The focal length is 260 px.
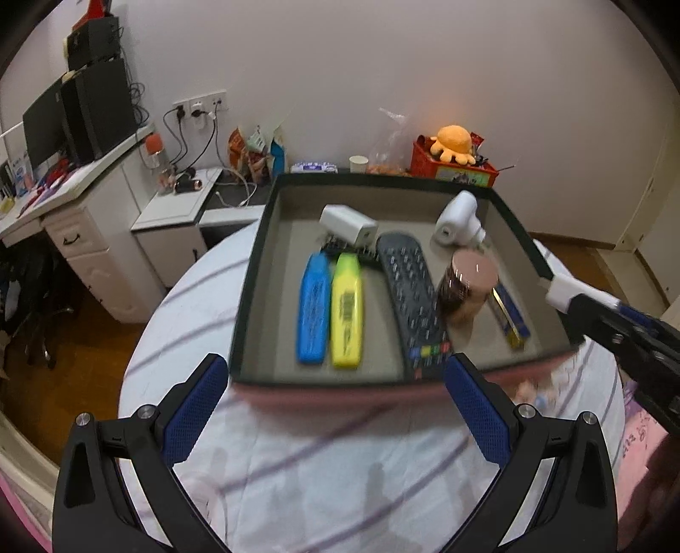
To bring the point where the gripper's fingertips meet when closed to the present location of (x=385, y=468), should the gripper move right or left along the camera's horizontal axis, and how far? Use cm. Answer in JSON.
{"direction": "right", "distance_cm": 3.6}

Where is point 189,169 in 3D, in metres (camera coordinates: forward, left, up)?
(0.952, 0.632, 0.483)

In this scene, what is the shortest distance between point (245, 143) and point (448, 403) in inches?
41.28

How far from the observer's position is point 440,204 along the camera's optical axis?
0.31 metres

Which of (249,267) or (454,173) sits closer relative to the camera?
(249,267)

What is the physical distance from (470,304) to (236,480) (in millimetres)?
226

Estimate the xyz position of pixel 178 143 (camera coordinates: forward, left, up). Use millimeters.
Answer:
(890, 683, 596)

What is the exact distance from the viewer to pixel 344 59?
71.8cm

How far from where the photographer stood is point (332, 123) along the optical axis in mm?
924

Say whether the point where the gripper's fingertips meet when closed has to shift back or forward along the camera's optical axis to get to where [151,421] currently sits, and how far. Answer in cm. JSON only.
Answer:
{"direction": "back", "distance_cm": 7.3}

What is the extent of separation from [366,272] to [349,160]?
841mm

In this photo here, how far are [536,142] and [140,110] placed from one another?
1.93m

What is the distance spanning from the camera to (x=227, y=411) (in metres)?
0.17

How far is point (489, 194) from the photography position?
0.965 feet

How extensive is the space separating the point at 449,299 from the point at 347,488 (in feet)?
0.55

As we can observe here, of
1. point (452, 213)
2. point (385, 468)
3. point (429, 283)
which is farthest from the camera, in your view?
point (452, 213)

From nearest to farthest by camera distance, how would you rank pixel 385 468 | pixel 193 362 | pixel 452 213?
1. pixel 385 468
2. pixel 193 362
3. pixel 452 213

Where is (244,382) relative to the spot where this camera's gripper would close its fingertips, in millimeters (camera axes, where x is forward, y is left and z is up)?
(5, 51, -24)

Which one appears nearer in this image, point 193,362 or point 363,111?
point 193,362

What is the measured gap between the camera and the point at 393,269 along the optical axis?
229 millimetres

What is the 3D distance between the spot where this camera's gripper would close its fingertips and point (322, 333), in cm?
7.2

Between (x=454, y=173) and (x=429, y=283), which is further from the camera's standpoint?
(x=454, y=173)

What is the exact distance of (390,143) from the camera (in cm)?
90.2

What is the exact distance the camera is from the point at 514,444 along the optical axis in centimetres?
5.2

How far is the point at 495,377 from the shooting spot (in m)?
0.15

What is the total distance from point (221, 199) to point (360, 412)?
3.113ft

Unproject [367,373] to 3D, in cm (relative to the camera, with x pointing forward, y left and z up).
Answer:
(19.1, -2.6, -7.2)
